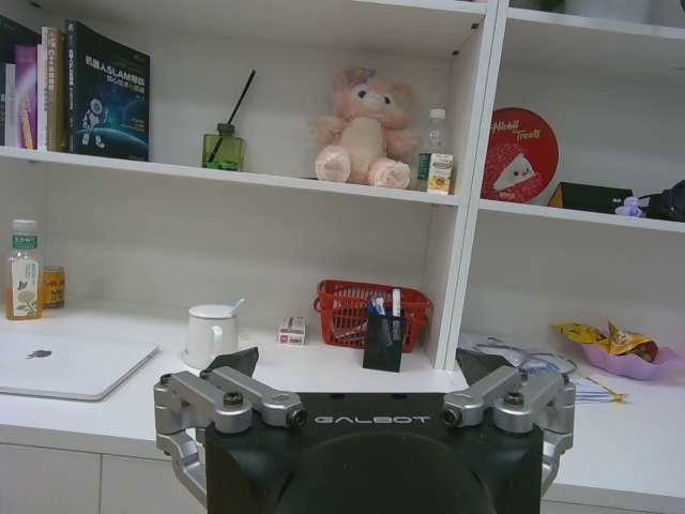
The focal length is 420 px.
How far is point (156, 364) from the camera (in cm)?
71.1
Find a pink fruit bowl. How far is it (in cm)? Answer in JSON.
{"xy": [632, 366], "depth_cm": 87.8}
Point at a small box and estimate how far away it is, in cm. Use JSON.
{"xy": [291, 331], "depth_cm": 90.4}
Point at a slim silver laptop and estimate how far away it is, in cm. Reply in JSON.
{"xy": [54, 366], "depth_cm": 63.9}
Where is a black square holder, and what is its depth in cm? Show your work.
Location: (386, 331)
Edge pixels: (381, 370), (388, 314)
Apparent size = sqrt((388 - 381)**2 + (370 - 314)**2) = 56 px
True size ~ 11.0 cm
Depth = focal length * true size / apparent size = 420 * 11.0 / 56 = 82.5 cm
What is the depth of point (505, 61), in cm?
91.3
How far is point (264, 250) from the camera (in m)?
1.04
